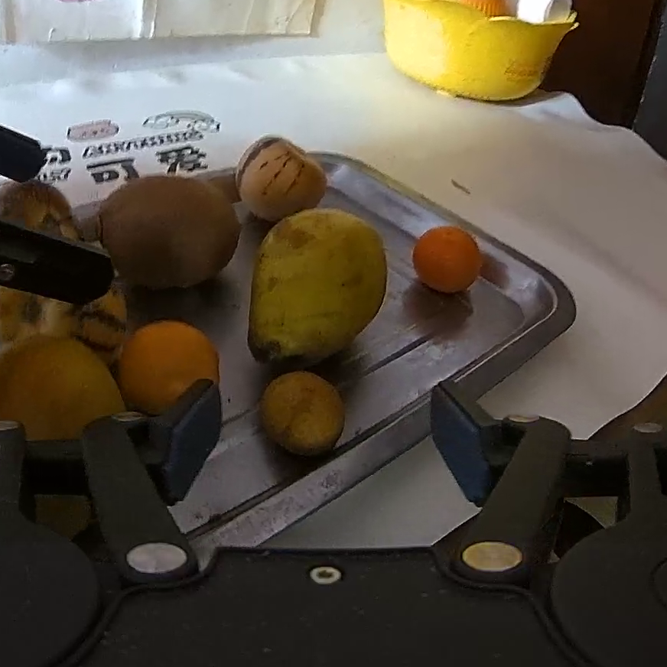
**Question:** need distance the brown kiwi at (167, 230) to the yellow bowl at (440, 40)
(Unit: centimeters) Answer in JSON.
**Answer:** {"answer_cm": 34.7}

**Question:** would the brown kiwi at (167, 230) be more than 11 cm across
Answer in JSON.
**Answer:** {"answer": false}

